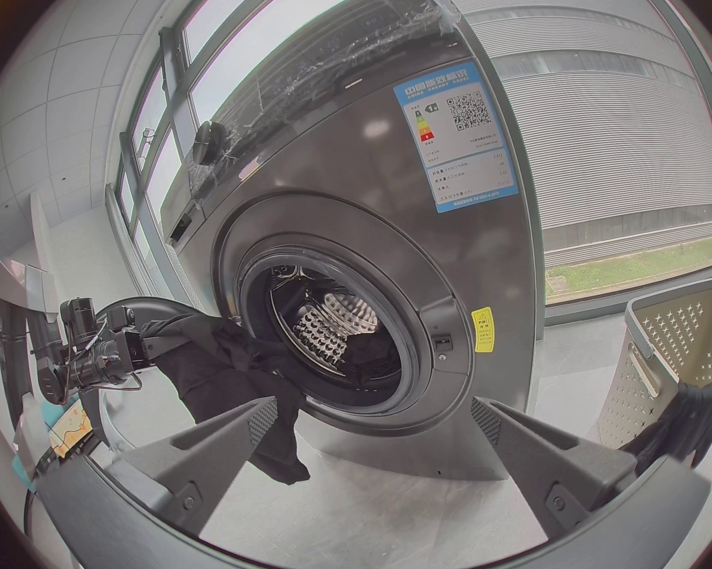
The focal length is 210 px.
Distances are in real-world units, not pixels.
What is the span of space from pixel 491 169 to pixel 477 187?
0.69 inches

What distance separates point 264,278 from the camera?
349mm

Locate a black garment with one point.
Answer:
(681, 424)

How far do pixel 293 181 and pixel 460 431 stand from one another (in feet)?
1.35

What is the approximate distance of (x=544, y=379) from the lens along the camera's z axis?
481mm

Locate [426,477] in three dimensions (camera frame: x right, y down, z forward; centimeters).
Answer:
(17.3, 49.7, 40.0)

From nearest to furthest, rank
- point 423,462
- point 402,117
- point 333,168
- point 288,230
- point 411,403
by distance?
point 402,117
point 333,168
point 288,230
point 411,403
point 423,462

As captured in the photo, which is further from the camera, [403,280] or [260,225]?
[260,225]

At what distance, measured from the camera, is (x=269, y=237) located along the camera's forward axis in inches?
10.13

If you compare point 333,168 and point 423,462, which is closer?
point 333,168

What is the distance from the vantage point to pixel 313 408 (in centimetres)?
42.3

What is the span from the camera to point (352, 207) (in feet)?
0.62

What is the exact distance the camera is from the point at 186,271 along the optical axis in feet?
1.30

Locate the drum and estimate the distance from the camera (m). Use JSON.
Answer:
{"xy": [369, 352], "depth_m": 0.429}

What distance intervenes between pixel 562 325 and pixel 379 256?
3.017 feet

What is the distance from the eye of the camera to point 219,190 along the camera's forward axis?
0.24 metres

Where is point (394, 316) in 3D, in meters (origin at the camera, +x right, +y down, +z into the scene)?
(0.042, 0.036, 0.228)

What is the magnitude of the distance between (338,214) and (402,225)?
0.209 feet

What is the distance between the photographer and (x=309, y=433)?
520 mm
